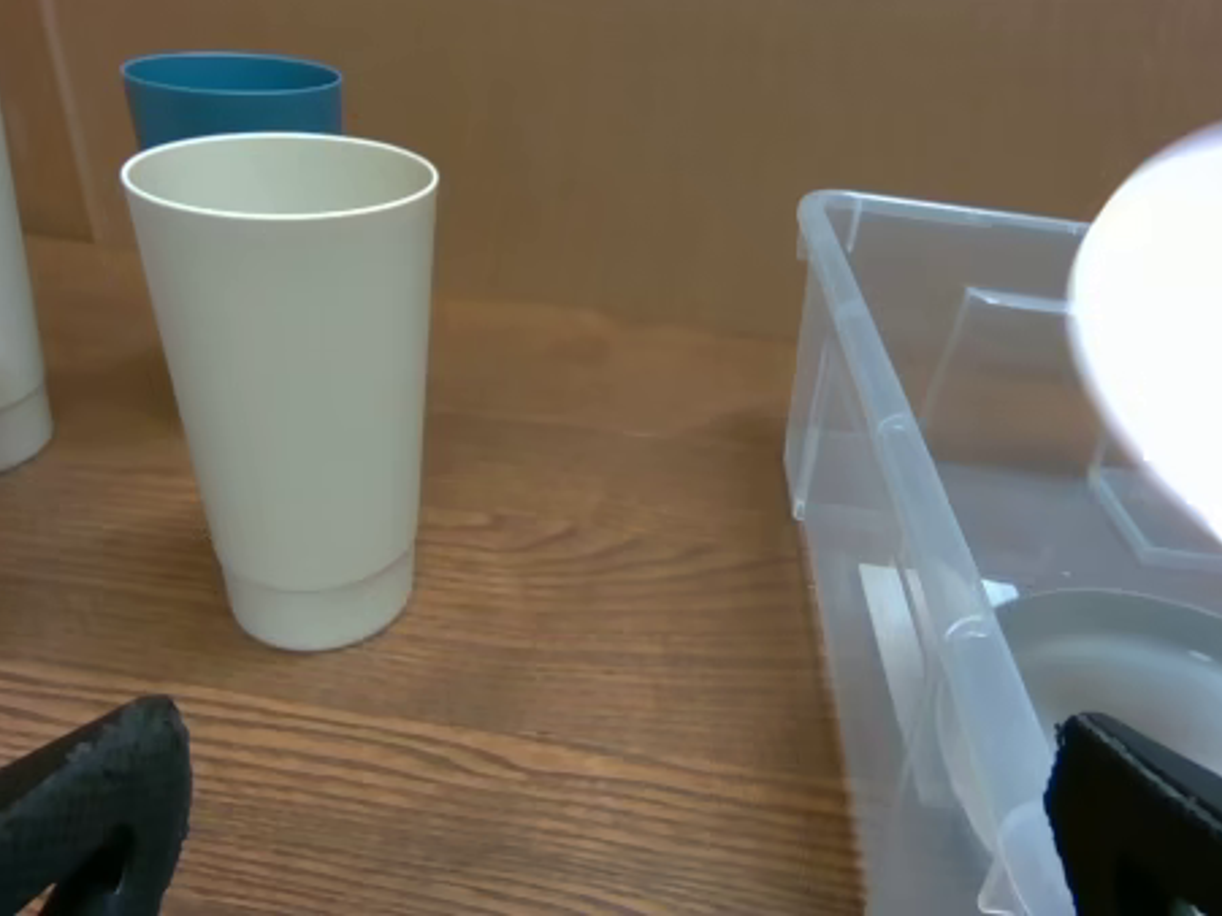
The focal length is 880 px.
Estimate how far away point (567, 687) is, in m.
0.321
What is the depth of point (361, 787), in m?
0.276
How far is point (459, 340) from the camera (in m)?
0.557
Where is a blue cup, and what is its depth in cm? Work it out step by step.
Position in the image: (199, 112)
Edges: (130, 102), (338, 87)
Size in the image = sqrt((338 - 130)^2 + (102 - 87)^2) = 209 px
Physical size ≈ 8.2 cm
Depth = focal length * physical size / size in the image = 880 * 8.2 / 209 = 34.5 cm
